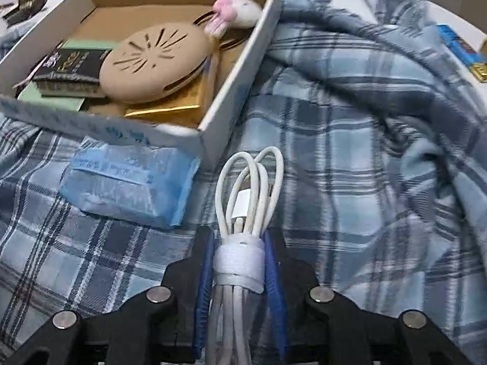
Q1. The tan round disc would end up on which side, right or left, if the picture were turned through 360°?
A1. left

Q2. Plotting raw top-origin pixel (x, y) centers on a standard y-up chart, which point sits nearer the chart's top, the blue tissue pack or the tan round disc?
A2. the blue tissue pack

Q3. After spinning the image half a turn, is the blue tissue pack on the right-hand side?
A3. yes

Q4. If you convert top-origin pixel y to y-up coordinates using y' = height - y, which has the larger y', the blue tissue pack or the tan round disc?
A4. the tan round disc

